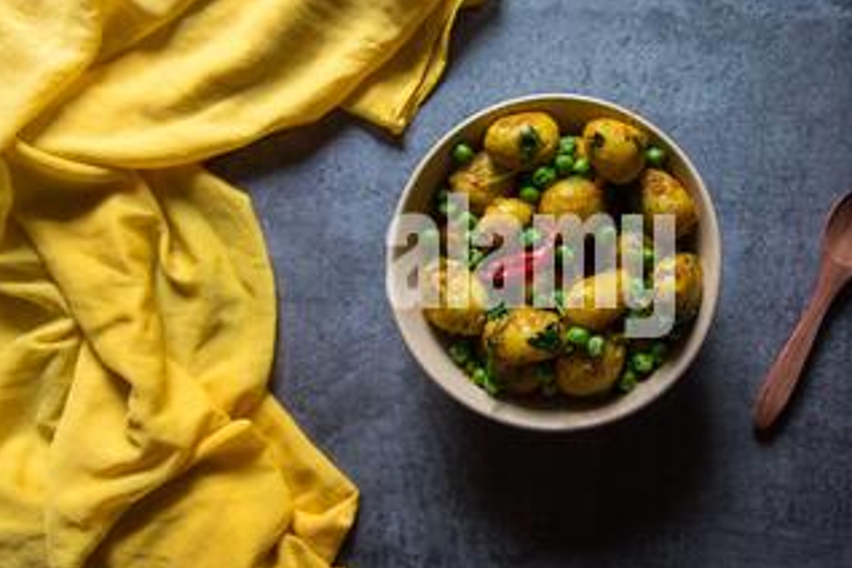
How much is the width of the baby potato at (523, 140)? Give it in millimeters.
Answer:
25
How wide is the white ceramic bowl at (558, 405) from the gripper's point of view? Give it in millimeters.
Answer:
153
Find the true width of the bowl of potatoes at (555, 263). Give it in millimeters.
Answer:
153
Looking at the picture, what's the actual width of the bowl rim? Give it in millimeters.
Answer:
155
